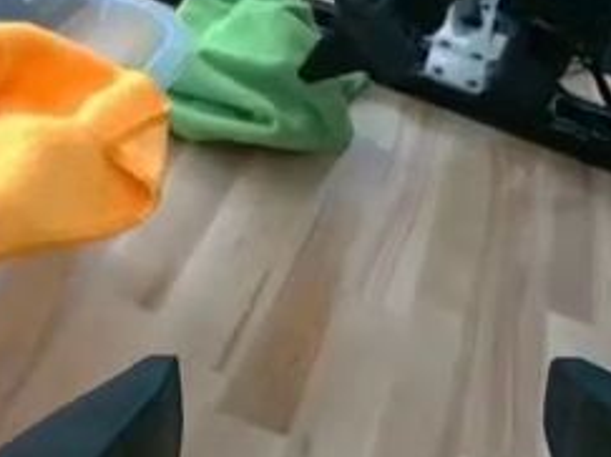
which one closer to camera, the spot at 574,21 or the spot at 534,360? The spot at 534,360 is closest.
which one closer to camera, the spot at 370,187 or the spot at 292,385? The spot at 292,385 is closest.
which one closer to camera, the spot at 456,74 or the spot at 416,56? The spot at 416,56 is closest.
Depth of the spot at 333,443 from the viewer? The camera is 412 millimetres from the spot at 333,443.
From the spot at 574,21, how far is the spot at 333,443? Roughly 389 millimetres in a straight line.
